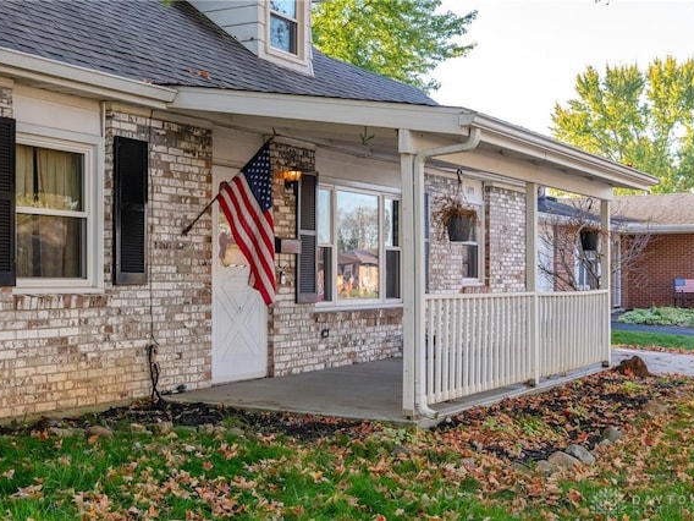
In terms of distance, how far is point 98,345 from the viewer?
23.5 ft

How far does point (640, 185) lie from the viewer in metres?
11.6

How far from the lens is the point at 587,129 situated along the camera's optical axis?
3817cm

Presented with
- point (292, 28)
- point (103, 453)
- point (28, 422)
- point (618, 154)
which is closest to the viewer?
point (103, 453)

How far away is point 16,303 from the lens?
646 cm

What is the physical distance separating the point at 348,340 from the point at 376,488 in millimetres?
5832

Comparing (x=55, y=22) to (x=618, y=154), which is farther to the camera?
(x=618, y=154)

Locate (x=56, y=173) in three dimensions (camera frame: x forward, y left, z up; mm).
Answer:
(7010, 2511, 756)

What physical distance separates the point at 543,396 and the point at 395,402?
1917 mm

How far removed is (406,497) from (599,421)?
3517mm

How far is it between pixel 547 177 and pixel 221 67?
3.94 metres

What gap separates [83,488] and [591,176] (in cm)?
799

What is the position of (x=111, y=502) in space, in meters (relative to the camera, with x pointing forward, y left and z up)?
(4.26, 1.24, -1.27)

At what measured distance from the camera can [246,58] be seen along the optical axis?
10092 mm

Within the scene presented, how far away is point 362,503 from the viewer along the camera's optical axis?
461 cm

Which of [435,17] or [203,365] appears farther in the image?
[435,17]

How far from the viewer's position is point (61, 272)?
705cm

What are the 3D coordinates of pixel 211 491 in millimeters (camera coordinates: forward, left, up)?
(4602, 765, -1305)

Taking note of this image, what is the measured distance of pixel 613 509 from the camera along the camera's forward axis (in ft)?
15.9

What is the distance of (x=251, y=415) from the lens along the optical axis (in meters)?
6.99

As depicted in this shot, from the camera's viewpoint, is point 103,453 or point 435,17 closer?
point 103,453

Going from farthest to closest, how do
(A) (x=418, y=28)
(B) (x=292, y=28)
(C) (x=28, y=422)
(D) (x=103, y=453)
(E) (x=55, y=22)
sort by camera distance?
(A) (x=418, y=28)
(B) (x=292, y=28)
(E) (x=55, y=22)
(C) (x=28, y=422)
(D) (x=103, y=453)

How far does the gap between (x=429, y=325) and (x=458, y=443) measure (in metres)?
1.24
